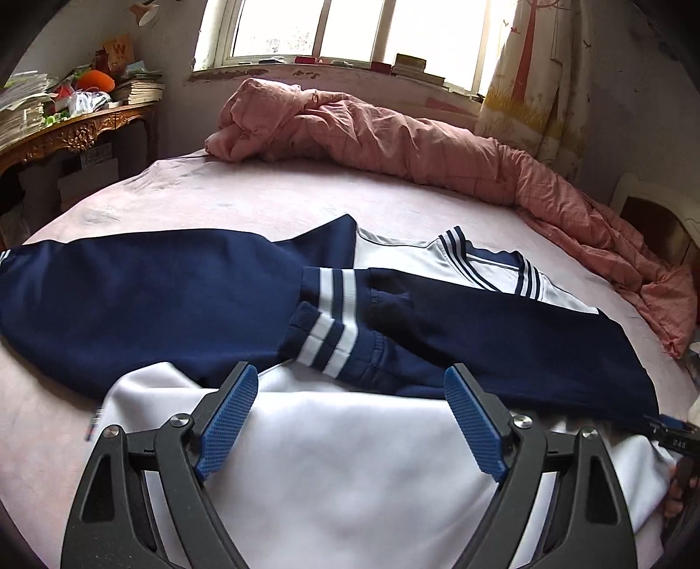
- the point at 352,442 camera distance: 12 cm
- more distant: the point at 172,165 or the point at 246,287: the point at 172,165
- distance the point at 320,261 to the point at 539,258: 48 cm
- deeper object, the point at 169,239 vs the point at 539,258: the point at 539,258
